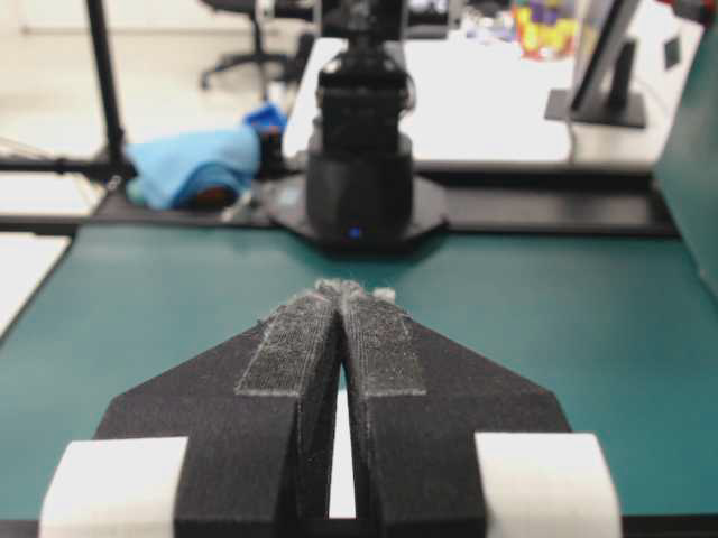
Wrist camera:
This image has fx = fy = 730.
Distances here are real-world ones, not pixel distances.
[INFO] the spot at pixel (659,90) to the spot at pixel (425,161) dist: 23 inches
[INFO] distance to the spot at pixel (524,311) minus distance to the spot at pixel (550,406): 25 inches
[INFO] depth at the spot at pixel (659,90): 52 inches
[INFO] depth to the spot at pixel (425,161): 39 inches
